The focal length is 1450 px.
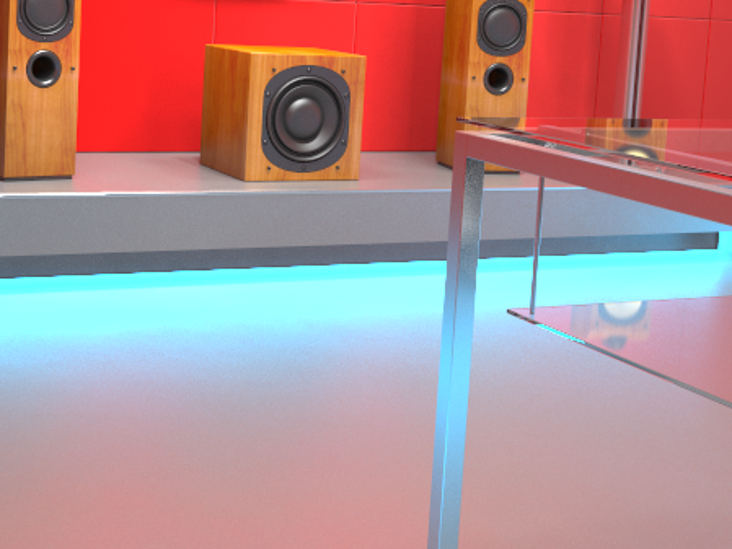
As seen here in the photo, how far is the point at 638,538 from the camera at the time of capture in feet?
7.48

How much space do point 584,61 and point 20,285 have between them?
7.83ft

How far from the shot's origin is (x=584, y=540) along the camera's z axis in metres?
2.26

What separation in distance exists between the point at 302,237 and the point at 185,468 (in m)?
1.54

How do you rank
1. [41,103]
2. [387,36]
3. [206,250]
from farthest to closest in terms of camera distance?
[387,36] > [206,250] > [41,103]

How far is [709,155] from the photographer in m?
1.30

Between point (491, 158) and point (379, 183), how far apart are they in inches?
105

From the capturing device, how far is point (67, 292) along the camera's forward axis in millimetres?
3655

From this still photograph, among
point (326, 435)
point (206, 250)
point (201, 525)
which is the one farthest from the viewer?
point (206, 250)

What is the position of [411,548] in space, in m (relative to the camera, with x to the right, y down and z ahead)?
(0.07, 0.40, 2.18)

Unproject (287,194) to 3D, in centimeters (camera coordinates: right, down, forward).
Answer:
(-21, -22, 388)

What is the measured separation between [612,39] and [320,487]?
323 centimetres

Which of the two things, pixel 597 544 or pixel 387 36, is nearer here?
pixel 597 544

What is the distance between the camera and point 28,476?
2363mm

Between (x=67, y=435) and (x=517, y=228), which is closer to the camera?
(x=67, y=435)

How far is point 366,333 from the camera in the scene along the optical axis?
344 cm

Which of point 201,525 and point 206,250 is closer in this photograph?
point 201,525

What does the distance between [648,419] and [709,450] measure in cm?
19

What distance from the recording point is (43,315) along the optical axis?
3409 millimetres

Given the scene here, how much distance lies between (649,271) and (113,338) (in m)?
1.85

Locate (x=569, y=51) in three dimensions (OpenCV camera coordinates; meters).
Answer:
(0.73, -0.80, 5.16)

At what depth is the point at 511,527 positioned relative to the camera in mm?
2291

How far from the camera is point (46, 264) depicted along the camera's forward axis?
3813 millimetres
